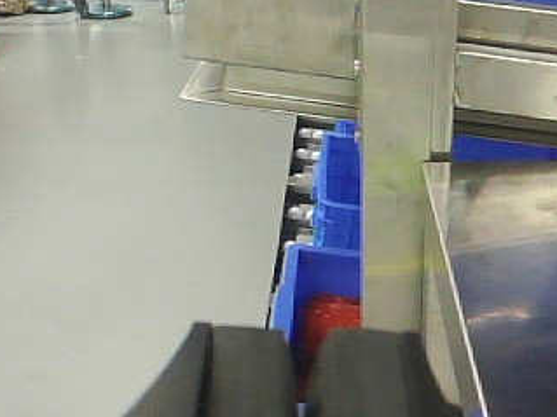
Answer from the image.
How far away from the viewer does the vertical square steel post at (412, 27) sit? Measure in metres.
0.533 m

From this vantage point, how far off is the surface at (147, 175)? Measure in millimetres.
2374 mm

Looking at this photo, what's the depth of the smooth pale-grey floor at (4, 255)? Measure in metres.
1.943 m

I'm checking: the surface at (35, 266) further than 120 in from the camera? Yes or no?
no

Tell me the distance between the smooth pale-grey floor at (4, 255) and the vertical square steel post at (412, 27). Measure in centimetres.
158.9 cm

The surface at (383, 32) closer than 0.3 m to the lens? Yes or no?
no

